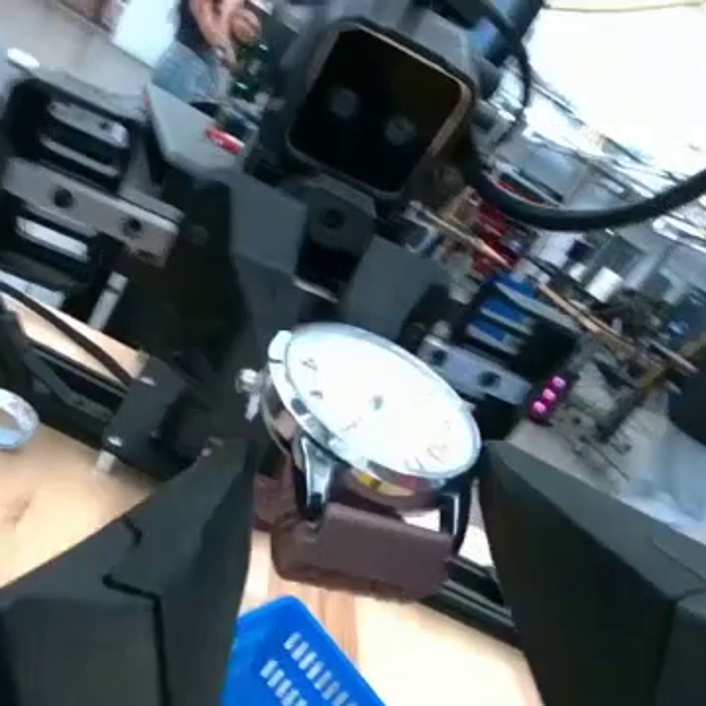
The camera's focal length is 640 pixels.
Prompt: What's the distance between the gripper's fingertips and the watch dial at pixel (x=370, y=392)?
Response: 0.015 metres.

